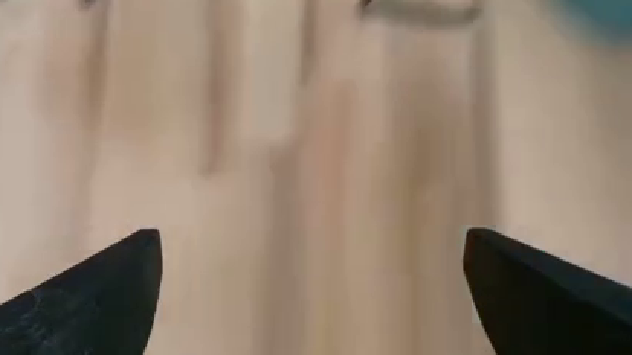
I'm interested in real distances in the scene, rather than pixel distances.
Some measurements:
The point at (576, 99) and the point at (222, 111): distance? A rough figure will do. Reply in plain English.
The distance of the point at (576, 99) from the point at (222, 111) is about 21 centimeters.

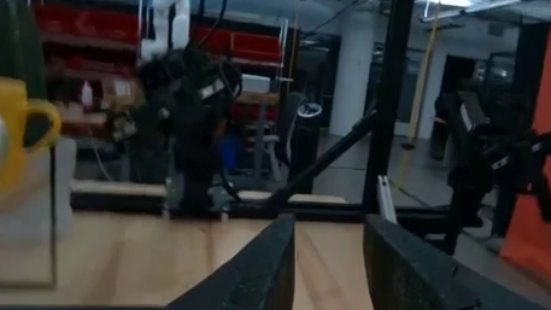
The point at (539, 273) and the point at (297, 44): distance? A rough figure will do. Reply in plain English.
The distance of the point at (539, 273) from the point at (297, 44) is about 381 centimeters.

